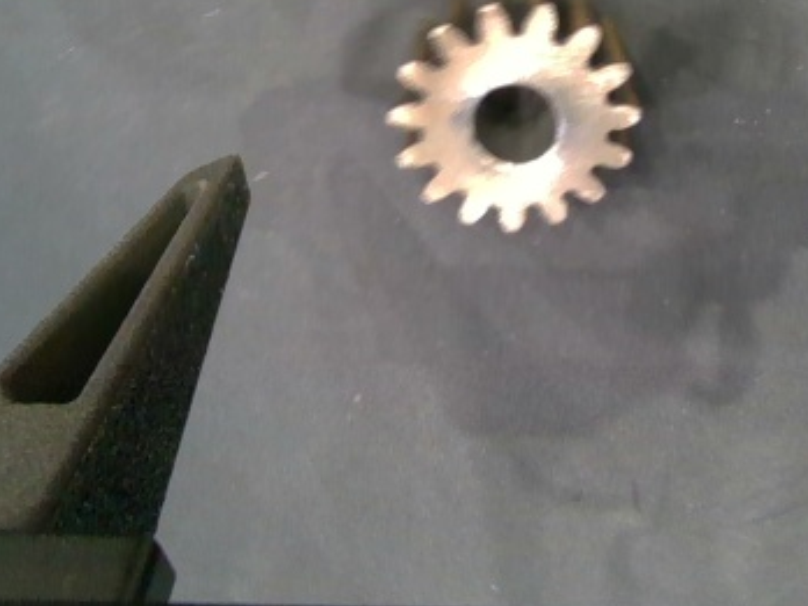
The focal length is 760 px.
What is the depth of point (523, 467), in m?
0.208
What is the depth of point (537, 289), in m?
0.177
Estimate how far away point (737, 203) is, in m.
0.163
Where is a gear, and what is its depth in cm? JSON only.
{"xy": [528, 63], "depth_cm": 12.3}
